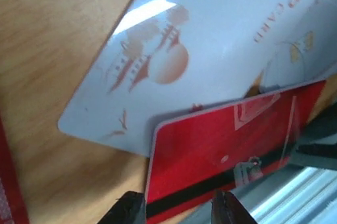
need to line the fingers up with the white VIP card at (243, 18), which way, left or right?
Right.
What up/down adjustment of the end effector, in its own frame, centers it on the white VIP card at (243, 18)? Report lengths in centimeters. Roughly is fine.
5 cm up.
